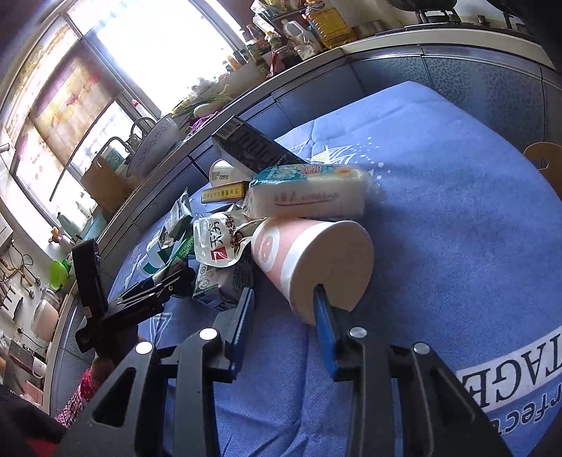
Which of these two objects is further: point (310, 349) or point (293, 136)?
point (293, 136)

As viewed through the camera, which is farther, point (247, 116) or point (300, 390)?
point (247, 116)

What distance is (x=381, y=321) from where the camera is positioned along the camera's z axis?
13.3cm

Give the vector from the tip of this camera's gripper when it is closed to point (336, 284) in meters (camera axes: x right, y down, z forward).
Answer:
(0.033, -0.008, 0.004)

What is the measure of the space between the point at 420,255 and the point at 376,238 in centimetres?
4.4

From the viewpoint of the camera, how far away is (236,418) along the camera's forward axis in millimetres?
137

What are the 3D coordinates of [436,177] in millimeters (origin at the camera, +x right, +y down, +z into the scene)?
(139, -57, 153)

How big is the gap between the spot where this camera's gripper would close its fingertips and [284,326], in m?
0.059

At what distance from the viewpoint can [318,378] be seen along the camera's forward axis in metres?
0.132

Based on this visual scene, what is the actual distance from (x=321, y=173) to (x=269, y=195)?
0.150 feet

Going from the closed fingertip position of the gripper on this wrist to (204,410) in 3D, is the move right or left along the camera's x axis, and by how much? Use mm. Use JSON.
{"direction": "left", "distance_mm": 22}

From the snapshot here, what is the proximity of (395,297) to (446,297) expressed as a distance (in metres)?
0.039

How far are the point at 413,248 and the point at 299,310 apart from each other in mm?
102

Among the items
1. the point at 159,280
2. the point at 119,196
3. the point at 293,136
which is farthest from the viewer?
the point at 119,196

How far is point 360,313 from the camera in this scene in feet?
0.480

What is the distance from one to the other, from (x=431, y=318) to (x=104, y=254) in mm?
1170

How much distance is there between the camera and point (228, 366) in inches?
2.49

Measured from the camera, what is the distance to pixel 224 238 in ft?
0.681

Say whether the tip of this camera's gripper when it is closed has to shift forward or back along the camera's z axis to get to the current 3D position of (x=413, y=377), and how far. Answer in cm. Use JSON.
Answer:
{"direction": "back", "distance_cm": 7.6}

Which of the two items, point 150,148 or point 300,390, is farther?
point 150,148

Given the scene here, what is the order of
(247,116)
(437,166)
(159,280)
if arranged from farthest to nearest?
(247,116), (159,280), (437,166)

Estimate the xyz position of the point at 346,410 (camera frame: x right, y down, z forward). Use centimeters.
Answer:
(4.3, 11.5, 10.7)

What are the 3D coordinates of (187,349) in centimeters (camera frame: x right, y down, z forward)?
(-3.5, 4.0, 6.6)

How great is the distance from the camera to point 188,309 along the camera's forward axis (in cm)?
26.8

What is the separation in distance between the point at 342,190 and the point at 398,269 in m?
0.074

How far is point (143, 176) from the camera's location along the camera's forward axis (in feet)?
2.568

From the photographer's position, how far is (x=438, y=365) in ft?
0.170
